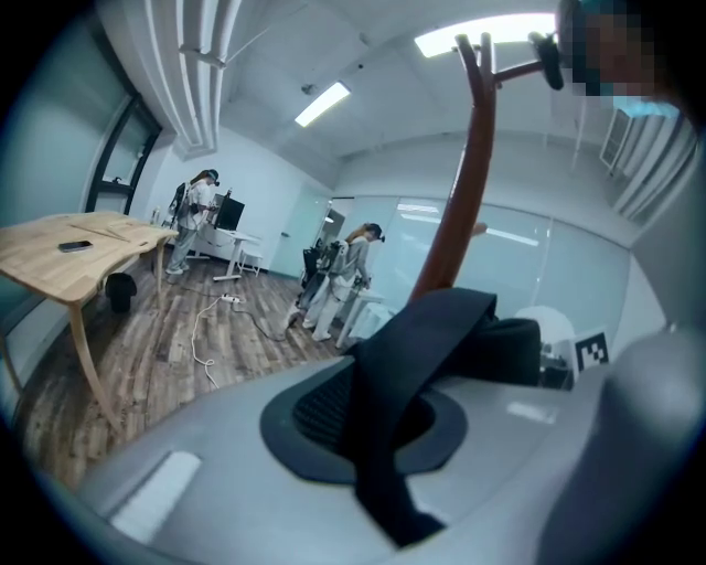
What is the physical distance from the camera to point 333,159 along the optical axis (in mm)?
3909

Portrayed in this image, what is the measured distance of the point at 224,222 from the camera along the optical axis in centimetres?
221.6

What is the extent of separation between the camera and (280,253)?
12.738 feet

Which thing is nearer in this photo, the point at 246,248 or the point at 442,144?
the point at 442,144

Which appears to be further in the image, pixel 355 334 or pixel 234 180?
pixel 234 180

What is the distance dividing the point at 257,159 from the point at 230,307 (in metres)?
3.117

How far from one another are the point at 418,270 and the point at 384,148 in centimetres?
290.7

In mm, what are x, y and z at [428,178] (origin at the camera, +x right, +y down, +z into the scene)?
(1280, -1729, 2483)

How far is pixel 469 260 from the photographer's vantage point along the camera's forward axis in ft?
6.210

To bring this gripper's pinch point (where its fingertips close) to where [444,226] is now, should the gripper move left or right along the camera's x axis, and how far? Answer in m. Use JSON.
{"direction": "right", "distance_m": 0.071}

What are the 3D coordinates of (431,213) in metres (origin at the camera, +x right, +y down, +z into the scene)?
(1.200, -1.004, 2.348)

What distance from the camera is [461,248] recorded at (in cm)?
12.8

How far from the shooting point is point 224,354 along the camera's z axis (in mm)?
1136

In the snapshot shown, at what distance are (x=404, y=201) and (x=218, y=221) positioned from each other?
2987mm

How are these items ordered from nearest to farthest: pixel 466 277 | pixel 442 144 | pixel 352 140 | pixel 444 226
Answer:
pixel 444 226 → pixel 466 277 → pixel 442 144 → pixel 352 140

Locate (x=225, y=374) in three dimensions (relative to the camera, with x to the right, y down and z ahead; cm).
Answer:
(-97.3, 73.1, 96.9)

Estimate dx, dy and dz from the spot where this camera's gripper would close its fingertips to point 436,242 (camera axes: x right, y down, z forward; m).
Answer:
(0.065, -0.085, 0.027)

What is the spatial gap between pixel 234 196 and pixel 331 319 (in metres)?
3.218

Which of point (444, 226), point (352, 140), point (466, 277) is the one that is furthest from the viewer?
point (352, 140)

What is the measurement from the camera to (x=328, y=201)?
13.918 feet

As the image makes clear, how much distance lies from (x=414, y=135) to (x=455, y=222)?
3528 millimetres

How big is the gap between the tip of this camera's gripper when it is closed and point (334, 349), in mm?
2077

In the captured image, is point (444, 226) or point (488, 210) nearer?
point (444, 226)

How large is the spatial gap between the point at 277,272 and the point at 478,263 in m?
4.110

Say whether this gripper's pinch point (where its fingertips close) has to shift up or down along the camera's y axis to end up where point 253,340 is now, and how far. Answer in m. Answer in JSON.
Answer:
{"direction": "down", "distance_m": 0.588}

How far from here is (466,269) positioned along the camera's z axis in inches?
74.88

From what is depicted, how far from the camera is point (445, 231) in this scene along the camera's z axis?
0.132 m
